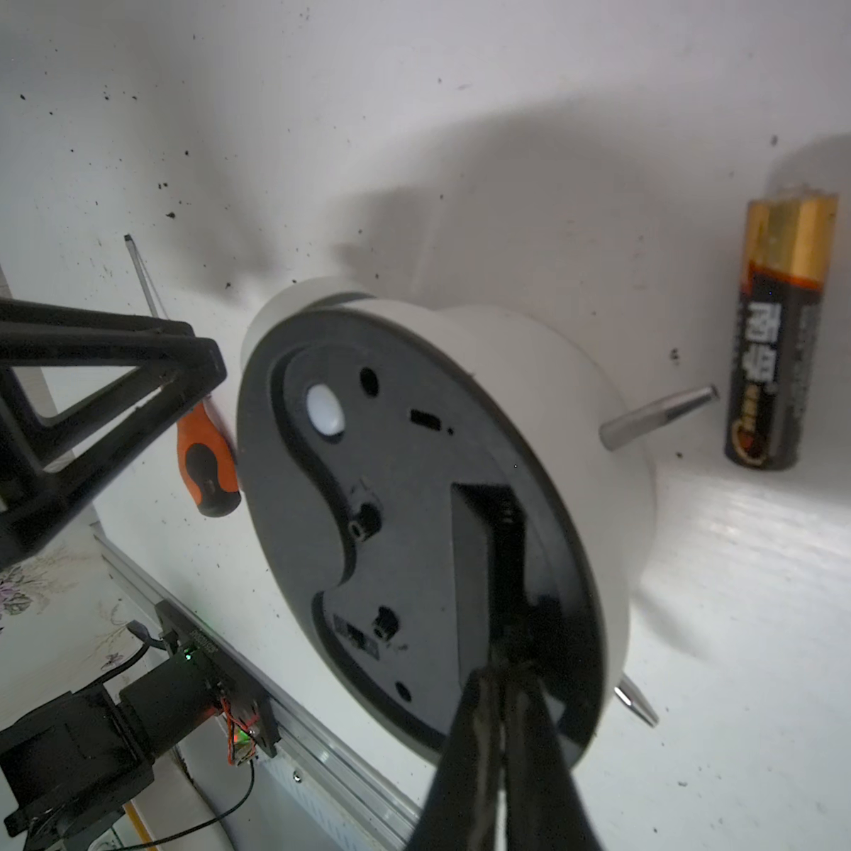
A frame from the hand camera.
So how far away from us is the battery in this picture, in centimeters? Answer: Around 8.8 centimetres.
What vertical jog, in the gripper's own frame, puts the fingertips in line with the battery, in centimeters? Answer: Up: 6.2 centimetres.
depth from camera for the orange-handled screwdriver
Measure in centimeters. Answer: Around 26.3 centimetres.
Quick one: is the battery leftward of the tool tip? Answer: No.
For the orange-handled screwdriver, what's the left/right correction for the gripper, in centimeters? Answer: Left: 16.1 centimetres.
